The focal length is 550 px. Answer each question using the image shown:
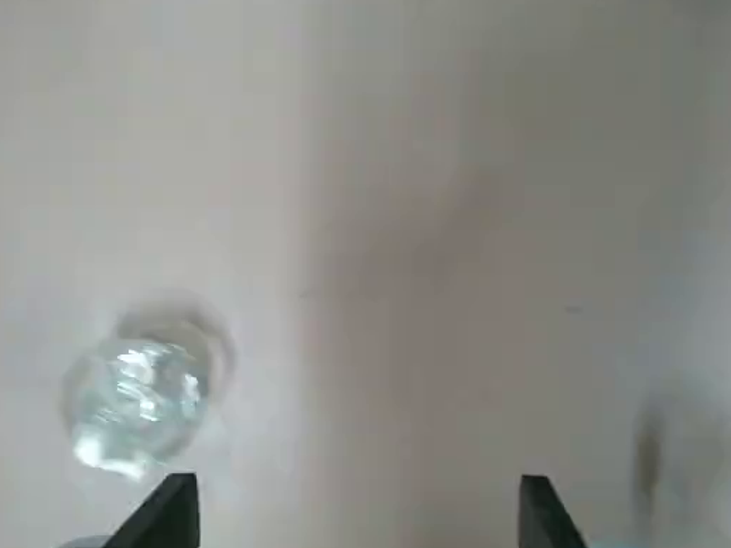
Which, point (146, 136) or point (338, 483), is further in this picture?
point (338, 483)

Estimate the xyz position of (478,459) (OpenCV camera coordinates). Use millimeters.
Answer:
(80, 131, 375)

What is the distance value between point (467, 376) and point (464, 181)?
5.13 inches

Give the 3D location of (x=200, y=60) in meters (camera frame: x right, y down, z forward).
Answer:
(-0.099, -0.128, 0.340)

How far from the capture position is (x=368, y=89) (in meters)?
0.347

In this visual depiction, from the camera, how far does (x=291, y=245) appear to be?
1.161 ft

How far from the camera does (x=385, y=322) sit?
1.188 feet

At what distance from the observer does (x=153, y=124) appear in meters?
0.343

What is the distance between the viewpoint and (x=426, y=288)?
14.21 inches

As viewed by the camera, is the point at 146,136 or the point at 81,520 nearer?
the point at 146,136

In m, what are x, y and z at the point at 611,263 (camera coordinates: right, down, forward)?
(0.167, -0.007, 0.365)

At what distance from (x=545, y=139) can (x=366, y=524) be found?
28.9cm

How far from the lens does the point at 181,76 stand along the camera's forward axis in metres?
0.341

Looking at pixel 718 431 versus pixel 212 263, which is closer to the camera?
pixel 212 263

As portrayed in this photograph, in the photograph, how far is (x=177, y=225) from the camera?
1.146ft

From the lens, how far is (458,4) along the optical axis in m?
0.344

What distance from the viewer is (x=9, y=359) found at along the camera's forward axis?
0.352 metres

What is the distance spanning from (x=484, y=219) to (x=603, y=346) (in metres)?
0.123

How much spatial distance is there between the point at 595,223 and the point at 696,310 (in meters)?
0.098

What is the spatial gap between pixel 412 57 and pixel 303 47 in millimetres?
67

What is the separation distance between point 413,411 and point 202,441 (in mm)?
142
